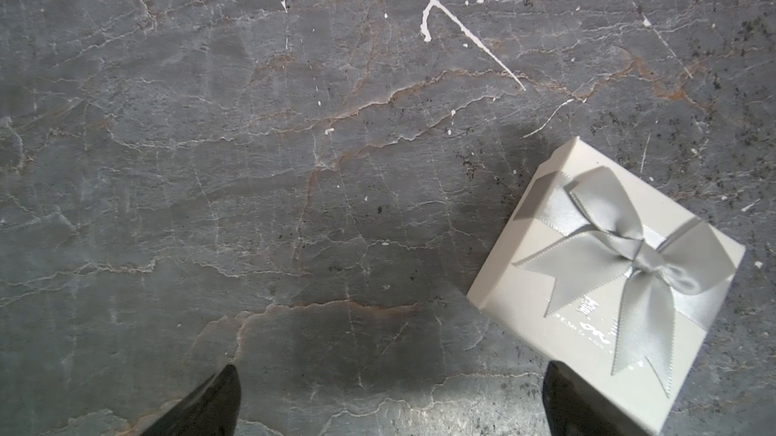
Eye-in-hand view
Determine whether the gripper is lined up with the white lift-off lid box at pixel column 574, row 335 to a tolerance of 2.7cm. No
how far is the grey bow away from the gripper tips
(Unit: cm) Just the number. 10.6
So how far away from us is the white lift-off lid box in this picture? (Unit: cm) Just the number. 11.2
